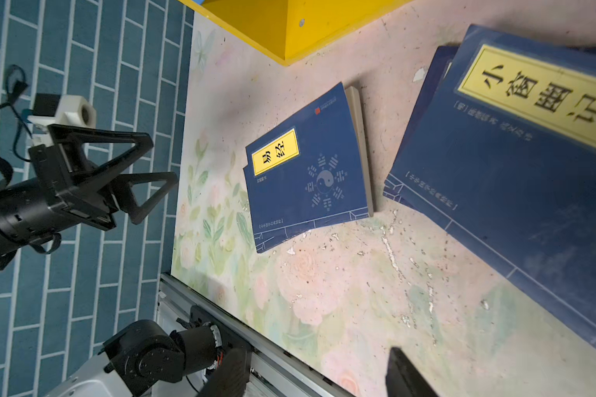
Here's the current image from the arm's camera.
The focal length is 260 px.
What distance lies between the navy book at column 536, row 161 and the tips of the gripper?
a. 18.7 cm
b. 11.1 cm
a
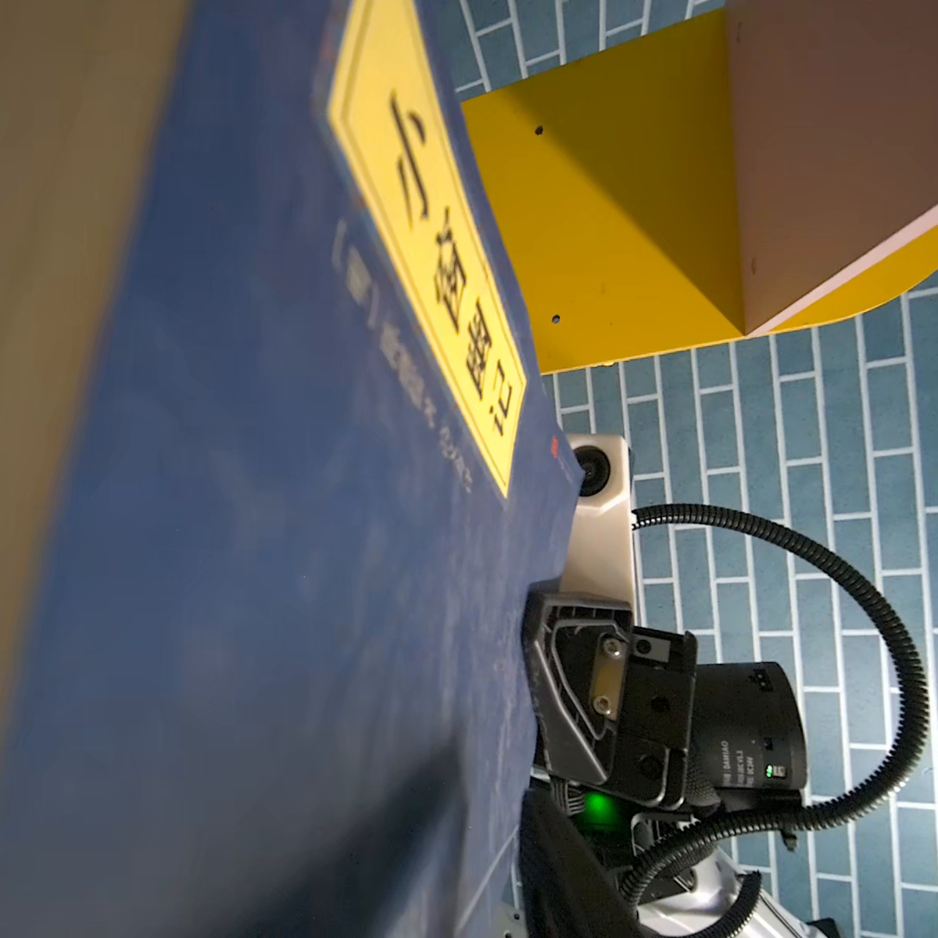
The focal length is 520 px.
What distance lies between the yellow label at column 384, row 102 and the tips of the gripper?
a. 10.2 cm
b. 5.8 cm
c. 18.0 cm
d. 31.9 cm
a
